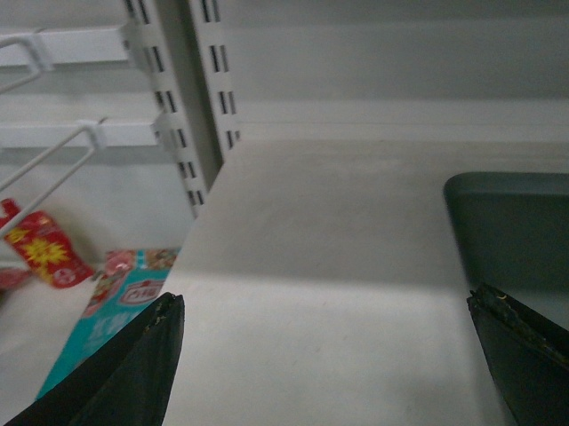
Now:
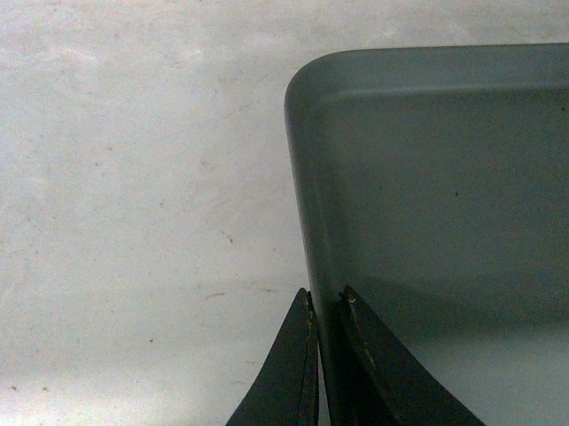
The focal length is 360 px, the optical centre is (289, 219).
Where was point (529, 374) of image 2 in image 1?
out of view
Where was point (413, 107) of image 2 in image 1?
[524, 203]
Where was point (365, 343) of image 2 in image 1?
on the gripper
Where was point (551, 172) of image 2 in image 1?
out of view
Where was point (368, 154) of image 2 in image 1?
[499, 222]
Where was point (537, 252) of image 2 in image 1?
out of view
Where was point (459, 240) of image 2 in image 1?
[548, 262]
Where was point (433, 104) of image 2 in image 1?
[535, 202]
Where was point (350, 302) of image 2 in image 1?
on the gripper
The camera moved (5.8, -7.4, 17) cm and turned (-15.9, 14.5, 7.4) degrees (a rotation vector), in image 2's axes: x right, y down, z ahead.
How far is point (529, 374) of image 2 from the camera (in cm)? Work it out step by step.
Same point in image 1: out of view, so can't triangulate
Estimated depth ≈ 9.5 cm
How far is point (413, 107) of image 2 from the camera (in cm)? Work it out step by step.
Same point in image 1: (524, 203)
Lens distortion: small
With the camera's turn undone = (524, 203) rotated by (15.9, -14.5, -7.4) degrees = (410, 84)
Parallax in y = 84 - 107 = -23 px
Pixels from centre = 84 - 219 = -135 px
Depth = (focal length * move down - pixels from centre * move ahead) / parallax = (360 * (-7.4) - (-135) * 17) / (-23) = (-2664 - (-2295)) / (-23) = -369 / (-23) = 16.0 cm
